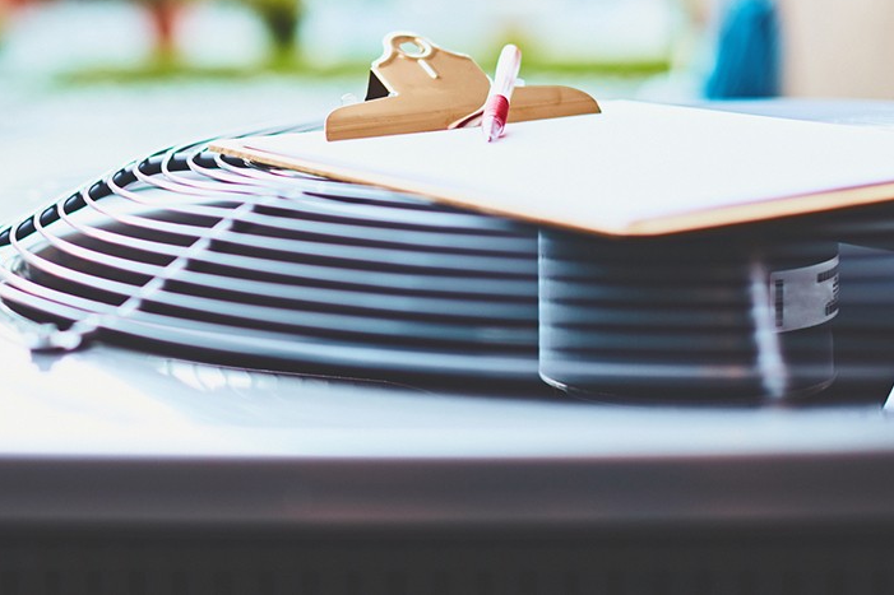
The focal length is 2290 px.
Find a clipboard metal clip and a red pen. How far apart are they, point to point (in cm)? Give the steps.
Clipboard metal clip: pixel (439, 94), depth ~ 121.9 cm
Red pen: pixel (501, 92), depth ~ 120.1 cm
Gap across the image ~ 3.1 cm
Depth gap = 121.9 - 120.1 = 1.8 cm
Straight-line distance = sqrt(gap across the image**2 + depth gap**2) = sqrt(3.1**2 + 1.8**2) = 3.6 cm
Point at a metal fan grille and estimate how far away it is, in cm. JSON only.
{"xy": [269, 272], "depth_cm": 111.9}
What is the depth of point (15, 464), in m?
1.01
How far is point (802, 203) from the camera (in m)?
1.07
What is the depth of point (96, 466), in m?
1.01
